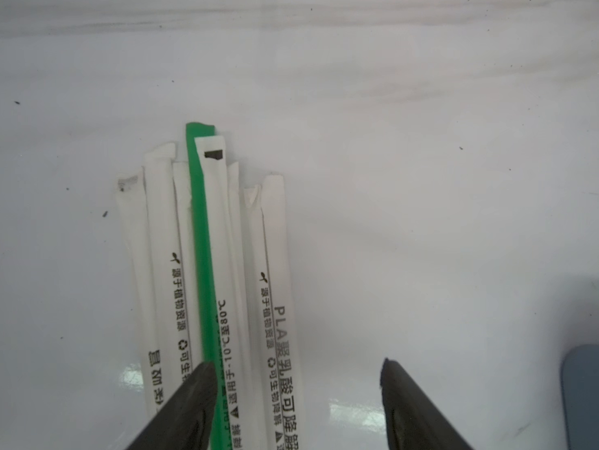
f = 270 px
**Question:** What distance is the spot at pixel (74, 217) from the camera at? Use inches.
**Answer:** 5.2 in.

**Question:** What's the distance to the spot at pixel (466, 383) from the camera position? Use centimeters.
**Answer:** 14.7 cm.

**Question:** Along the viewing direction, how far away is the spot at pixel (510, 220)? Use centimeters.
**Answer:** 17.1 cm.

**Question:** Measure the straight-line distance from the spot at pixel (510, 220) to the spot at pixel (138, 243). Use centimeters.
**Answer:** 21.5 cm.

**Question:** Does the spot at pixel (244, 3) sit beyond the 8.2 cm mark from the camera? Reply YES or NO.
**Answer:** YES.

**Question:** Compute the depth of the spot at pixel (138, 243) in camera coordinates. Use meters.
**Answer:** 0.135 m.

